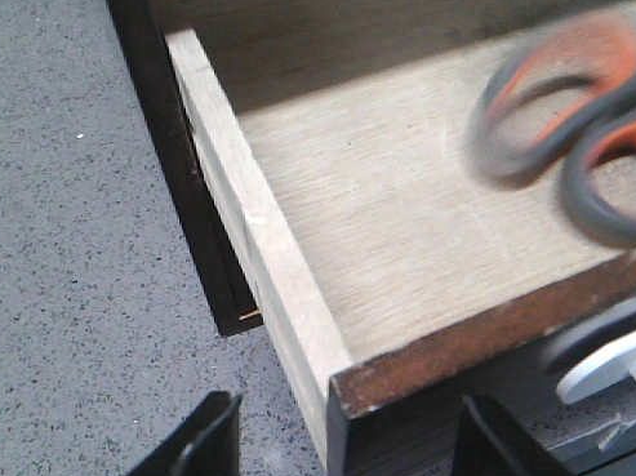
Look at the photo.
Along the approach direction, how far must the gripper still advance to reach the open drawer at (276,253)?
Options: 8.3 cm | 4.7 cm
4.7 cm
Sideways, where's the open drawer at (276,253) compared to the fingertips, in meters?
Left 0.017 m.
